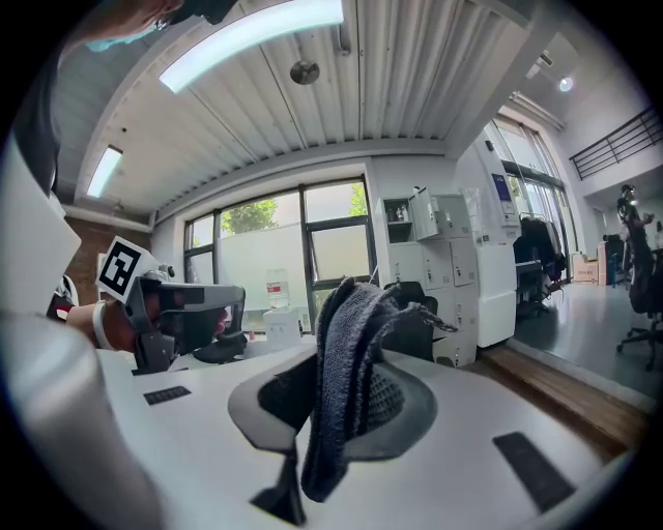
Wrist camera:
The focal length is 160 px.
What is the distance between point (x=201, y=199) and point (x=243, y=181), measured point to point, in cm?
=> 99.7 cm.
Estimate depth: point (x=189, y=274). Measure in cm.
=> 251.4 cm.
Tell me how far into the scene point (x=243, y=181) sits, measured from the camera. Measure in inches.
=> 81.0 in.
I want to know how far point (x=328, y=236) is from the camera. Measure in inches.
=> 90.6 in.
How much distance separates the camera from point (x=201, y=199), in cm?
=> 218.2 cm.
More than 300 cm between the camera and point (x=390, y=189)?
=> No.
